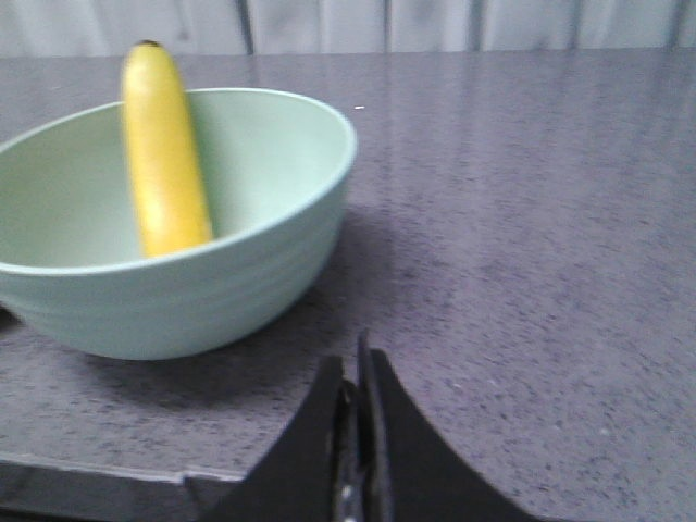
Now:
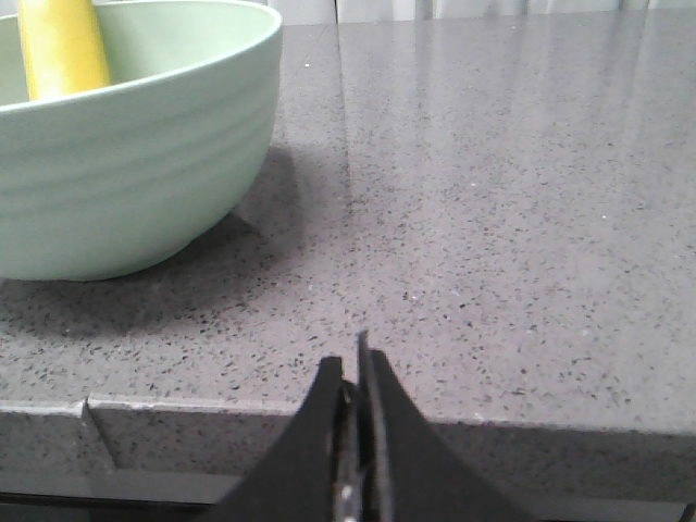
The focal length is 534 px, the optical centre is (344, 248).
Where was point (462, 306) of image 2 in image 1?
[498, 396]
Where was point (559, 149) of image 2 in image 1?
[595, 224]
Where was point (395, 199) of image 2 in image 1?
[440, 274]
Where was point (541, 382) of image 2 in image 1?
[562, 479]
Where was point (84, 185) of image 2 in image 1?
[191, 303]
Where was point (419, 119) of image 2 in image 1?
[464, 181]
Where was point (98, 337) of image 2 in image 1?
[188, 409]
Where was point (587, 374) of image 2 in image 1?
[602, 474]
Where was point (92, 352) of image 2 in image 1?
[185, 424]
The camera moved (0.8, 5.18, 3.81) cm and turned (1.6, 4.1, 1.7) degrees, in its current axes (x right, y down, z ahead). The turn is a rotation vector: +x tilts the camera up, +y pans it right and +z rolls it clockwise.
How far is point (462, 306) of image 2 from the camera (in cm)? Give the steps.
Same point in image 1: (498, 396)
Lens distortion: small
Without the rotation = (498, 396) rotated by (-1.6, -4.1, -1.7) degrees = (463, 405)
Disparity in y = 405 - 306 = 99 px
Pixels from centre = 405 - 248 = 157 px
Depth = (focal length · move down - pixels from centre · move ahead) / disparity = (534 · 5.18 - 157 · 3.81) / 99 = (2766.12 - 598.17) / 99 = 2167.95 / 99 = 21.9 cm
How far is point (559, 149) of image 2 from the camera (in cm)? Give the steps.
Same point in image 1: (595, 224)
Lens distortion: small
Without the rotation = (595, 224) rotated by (-1.6, -4.1, -1.7) degrees = (549, 233)
Disparity in y = 233 - 149 = 84 px
Pixels from centre = 233 - 248 = -15 px
Depth = (focal length · move down - pixels from centre · move ahead) / disparity = (534 · 5.18 - (-15) · 3.81) / 84 = (2766.12 - (-57.15)) / 84 = 2823.27 / 84 = 33.6 cm
